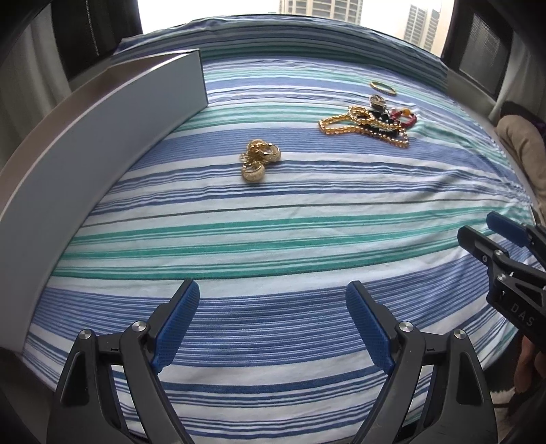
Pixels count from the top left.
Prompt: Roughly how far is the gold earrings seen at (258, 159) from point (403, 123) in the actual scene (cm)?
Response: ~26.1 cm.

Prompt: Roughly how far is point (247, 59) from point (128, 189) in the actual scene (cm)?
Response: ~45.9 cm.

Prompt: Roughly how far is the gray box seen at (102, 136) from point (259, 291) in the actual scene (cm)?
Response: ~22.1 cm.

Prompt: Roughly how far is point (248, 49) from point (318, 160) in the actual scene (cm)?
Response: ~49.0 cm.

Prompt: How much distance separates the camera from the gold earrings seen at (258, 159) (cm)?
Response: ~20.8 cm.

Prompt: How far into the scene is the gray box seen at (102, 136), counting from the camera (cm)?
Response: ~15.4 cm.

